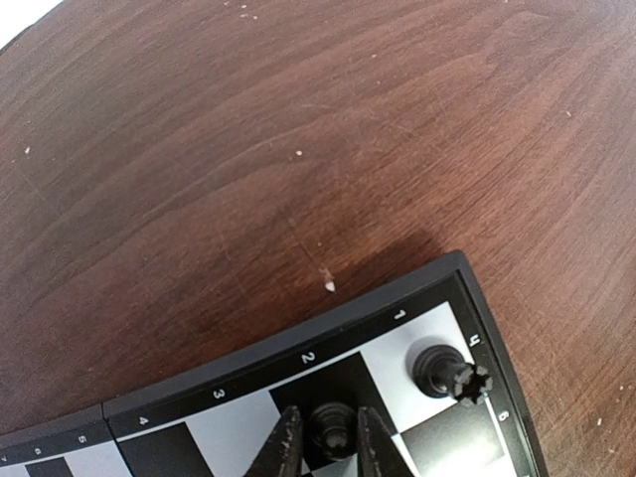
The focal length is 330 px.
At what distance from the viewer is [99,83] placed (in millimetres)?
136

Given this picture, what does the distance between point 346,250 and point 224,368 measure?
2.36 inches

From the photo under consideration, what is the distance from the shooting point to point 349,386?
0.099 metres

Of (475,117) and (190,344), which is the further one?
(475,117)

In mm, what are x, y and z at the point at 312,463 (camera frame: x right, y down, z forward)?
(-5, 70, 93)

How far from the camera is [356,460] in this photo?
0.094 m

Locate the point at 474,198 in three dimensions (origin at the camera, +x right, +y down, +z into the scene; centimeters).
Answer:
(6.1, -2.1, 12.9)

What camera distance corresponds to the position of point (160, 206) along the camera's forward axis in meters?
0.124

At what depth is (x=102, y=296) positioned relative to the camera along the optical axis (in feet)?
0.382

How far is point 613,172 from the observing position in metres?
0.137

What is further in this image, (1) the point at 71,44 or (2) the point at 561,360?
(1) the point at 71,44

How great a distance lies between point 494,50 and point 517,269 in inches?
4.76

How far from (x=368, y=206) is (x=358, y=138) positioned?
30 mm

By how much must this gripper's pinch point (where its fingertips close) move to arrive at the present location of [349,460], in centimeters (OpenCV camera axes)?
(0.6, 1.6, 0.1)

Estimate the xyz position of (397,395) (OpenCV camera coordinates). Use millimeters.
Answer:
(23, 47, 98)

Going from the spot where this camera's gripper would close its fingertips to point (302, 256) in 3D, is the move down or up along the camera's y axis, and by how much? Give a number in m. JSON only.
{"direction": "up", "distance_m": 0.050}

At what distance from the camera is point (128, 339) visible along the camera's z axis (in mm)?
114

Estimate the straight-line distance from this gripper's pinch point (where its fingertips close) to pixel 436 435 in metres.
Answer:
0.037

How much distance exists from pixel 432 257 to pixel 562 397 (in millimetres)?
91

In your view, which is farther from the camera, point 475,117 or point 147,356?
point 475,117

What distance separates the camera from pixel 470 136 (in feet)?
0.442

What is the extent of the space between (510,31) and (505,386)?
0.192m

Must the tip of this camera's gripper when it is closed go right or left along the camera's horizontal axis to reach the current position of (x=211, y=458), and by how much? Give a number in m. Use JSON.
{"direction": "left", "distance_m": 0.040}

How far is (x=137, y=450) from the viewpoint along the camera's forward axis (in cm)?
9.1

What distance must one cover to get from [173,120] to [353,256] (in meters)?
0.099
